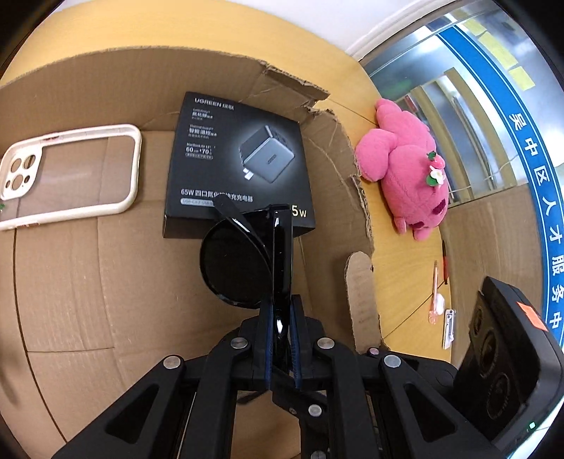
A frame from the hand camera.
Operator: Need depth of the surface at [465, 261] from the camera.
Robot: 0.449 m.
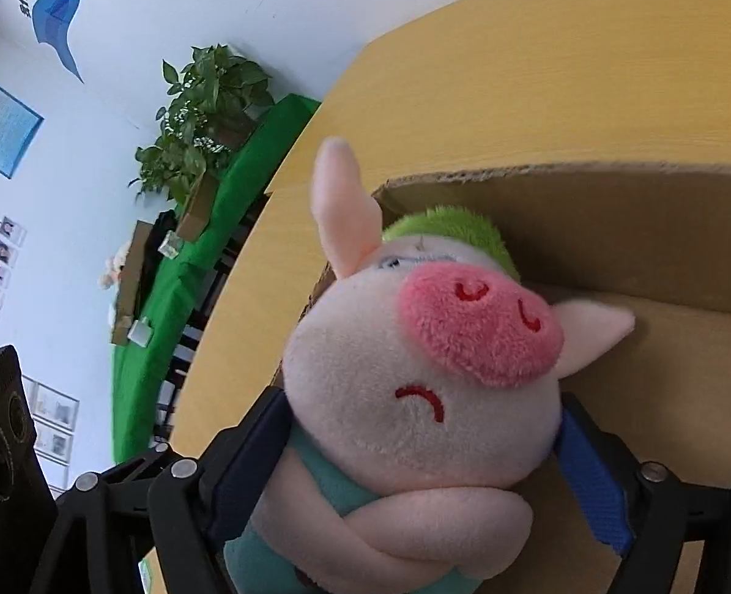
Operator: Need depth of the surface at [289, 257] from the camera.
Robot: 0.416 m.
